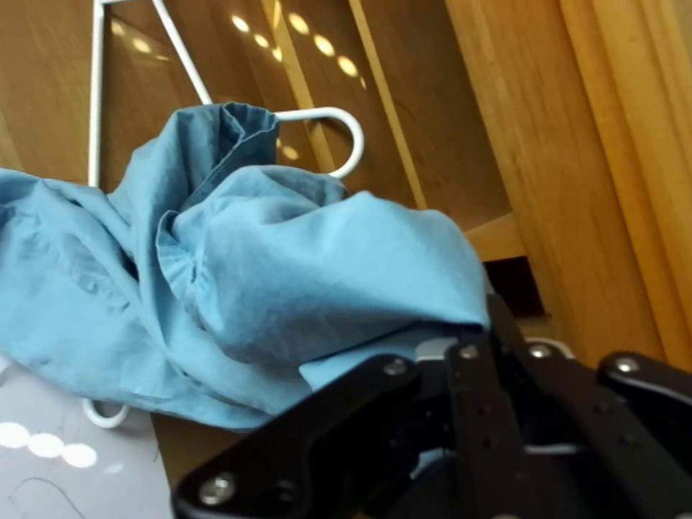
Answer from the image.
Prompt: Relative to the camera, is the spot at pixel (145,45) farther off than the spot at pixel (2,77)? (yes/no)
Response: Yes

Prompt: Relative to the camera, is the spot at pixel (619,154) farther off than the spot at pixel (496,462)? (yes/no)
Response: Yes

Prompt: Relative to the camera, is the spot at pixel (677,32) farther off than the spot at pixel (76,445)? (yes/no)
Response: No

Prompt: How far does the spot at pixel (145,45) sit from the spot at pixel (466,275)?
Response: Straight line: 18.7 in.

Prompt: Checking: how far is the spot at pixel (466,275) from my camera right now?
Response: Close to 5.9 in.

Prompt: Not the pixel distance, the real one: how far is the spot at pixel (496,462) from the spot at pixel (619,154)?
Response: It's about 6.6 in.

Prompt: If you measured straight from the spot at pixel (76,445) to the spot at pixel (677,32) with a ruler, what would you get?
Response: Just about 18.7 in.

